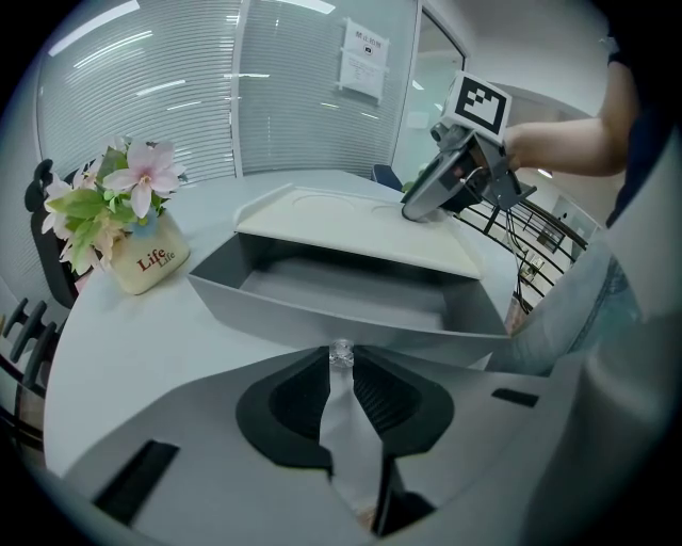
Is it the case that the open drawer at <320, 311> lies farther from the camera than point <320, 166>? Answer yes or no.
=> No.
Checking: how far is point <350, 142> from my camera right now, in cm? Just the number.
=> 85.2
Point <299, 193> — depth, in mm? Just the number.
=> 220
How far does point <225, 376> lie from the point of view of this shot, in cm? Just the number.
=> 5.0
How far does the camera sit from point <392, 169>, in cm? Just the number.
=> 115.7
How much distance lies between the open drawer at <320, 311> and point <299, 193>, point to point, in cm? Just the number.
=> 19.1
